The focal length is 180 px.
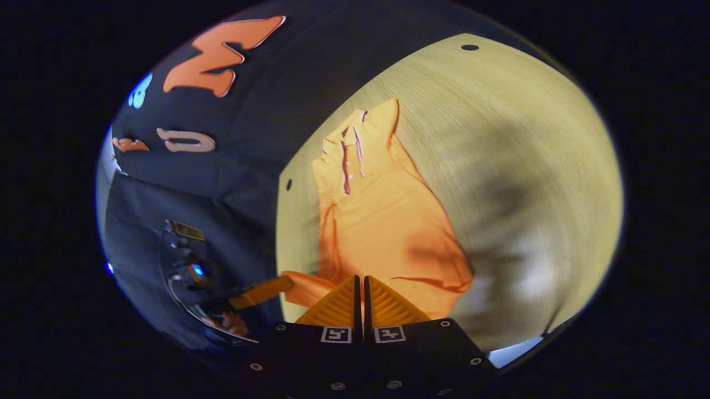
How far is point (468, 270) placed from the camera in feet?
0.530

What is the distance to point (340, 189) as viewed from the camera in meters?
0.369

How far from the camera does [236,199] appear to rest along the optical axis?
82.0cm

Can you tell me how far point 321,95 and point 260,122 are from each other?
24.4 centimetres

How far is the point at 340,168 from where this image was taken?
391 mm

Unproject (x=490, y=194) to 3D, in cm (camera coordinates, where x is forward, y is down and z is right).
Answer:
(16.4, -1.3, 15.6)

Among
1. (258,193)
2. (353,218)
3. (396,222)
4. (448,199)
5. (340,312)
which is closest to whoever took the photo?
(340,312)

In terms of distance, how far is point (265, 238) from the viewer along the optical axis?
103.1cm

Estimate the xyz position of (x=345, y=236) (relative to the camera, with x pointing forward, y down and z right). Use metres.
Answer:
(0.329, 0.069, -0.019)

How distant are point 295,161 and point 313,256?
47.3 cm

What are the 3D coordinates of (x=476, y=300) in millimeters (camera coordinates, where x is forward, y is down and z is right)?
(140, 125, 139)

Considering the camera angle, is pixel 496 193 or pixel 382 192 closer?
pixel 496 193

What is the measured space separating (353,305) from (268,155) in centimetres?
78.9

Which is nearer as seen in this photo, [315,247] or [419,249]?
[419,249]

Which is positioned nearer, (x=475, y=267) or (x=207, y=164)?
(x=475, y=267)

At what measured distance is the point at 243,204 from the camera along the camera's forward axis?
0.852 meters

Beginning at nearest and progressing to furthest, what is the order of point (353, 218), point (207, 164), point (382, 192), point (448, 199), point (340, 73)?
point (448, 199) → point (382, 192) → point (353, 218) → point (340, 73) → point (207, 164)

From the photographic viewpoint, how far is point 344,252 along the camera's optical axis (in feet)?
1.052

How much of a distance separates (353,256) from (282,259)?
388mm

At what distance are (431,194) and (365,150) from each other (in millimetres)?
180

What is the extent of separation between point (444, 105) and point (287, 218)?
0.591 m

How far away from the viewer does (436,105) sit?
0.240m

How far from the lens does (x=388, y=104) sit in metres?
0.323
